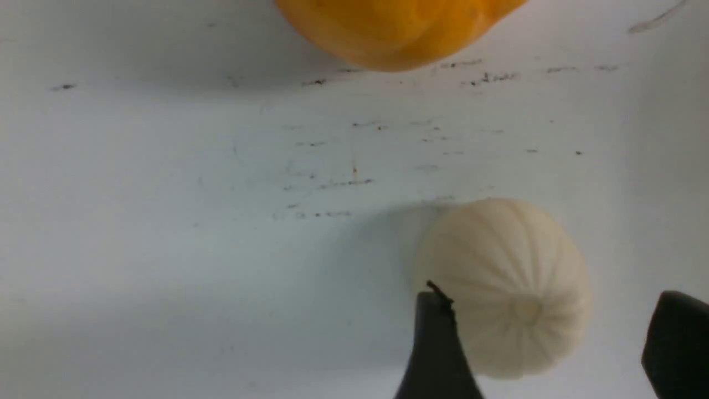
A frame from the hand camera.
What's the 3D distance pixel 242,267 to pixel 678,349, in millimetres?
118
Let me know the depth of pixel 532,77. [millimetres]
170
How far away from the viewer does pixel 348,312 sit, in millimetres?
163
Give me the range from the camera to pixel 265,204. [millimetres]
162
How far off is pixel 678,349 from whoever took this picture, in millimetres?
103
Range to pixel 606,176, in millimetres?
170
Estimate how far from the lens pixel 242,267 is. [millimetres]
161
Pixel 532,77 from pixel 348,312, distance, in millimetres?
100
